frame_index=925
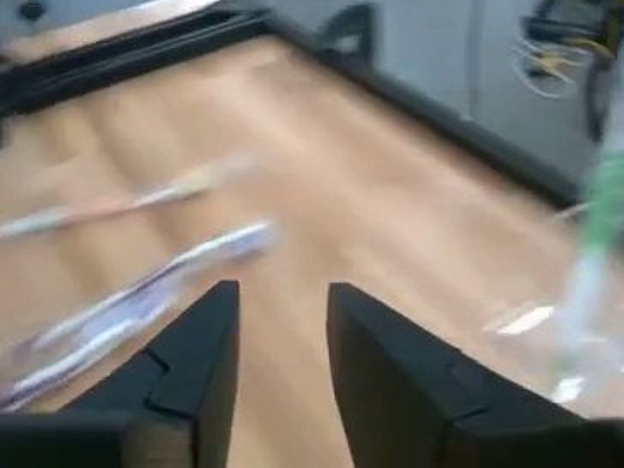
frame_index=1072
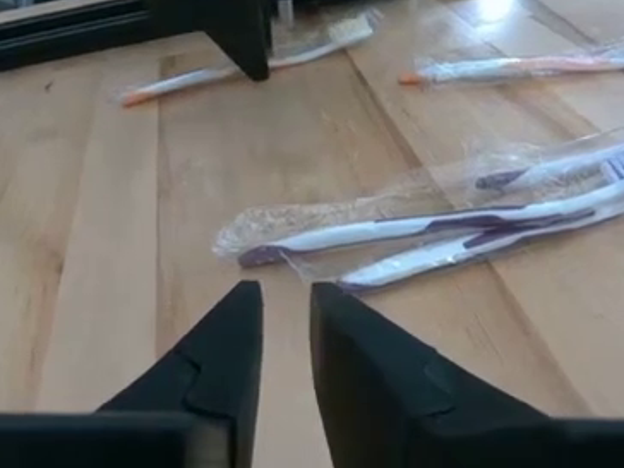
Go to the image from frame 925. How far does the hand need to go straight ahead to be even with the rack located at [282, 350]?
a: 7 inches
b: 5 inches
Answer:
a: 7 inches
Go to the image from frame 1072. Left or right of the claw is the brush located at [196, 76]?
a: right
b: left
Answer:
b: left
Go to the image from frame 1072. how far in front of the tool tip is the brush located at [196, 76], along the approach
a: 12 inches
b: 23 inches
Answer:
a: 12 inches
